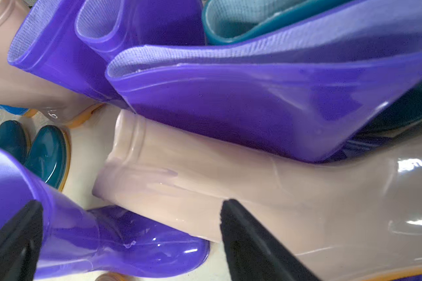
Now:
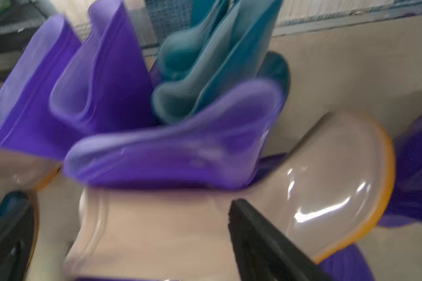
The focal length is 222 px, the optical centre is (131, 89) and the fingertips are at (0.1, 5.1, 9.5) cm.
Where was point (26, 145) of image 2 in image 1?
[57, 74]
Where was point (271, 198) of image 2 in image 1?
[359, 185]
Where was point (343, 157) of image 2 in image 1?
out of view
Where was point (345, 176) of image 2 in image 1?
out of view
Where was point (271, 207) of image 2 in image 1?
[356, 197]
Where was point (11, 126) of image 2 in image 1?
[42, 50]
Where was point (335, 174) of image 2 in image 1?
out of view
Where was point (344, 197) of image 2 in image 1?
out of view
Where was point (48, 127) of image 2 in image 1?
[80, 57]
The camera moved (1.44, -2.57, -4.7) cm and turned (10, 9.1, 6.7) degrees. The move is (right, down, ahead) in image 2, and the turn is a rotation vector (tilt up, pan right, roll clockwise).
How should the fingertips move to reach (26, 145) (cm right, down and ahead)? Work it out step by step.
Match in image 1: (57, 74)
Lens distortion: small, but non-square pixels can throw off triangulation
Depth ≈ 27.0 cm
Right of the camera ≈ -12.9 cm
Down from the camera ≈ 6.4 cm
From the fingertips = (right, down, depth) − fingertips = (-12.9, 6.4, 27.0) − (0.1, 5.1, 9.5) = (-13.0, 1.3, 17.5) cm
If I closed now, would that point be between the fingertips? no
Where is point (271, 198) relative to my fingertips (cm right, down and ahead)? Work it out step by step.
Match in image 1: (359, 185)
Lens distortion: small
With the camera's turn undone = (359, 185) rotated by (-10, -9.1, -6.7) degrees = (321, 192)
Shift in x = 321 − 271 = 50 px
Pixels from centre = 321 − 131 = 190 px
Depth = (focal length × move right − pixels from centre × move ahead) ÷ shift = (222 × 1.44 − 190 × (-4.7)) ÷ 50 = (319.68 − (-893)) ÷ 50 = 1212.68 ÷ 50 = 24.3 cm
Right of the camera ≈ 15.4 cm
Down from the camera ≈ 11.1 cm
From the fingertips = (right, down, depth) − fingertips = (15.4, 11.1, 24.3) − (0.1, 5.1, 9.5) = (15.3, 6.0, 14.8) cm
If I closed now, would that point be between the fingertips? no
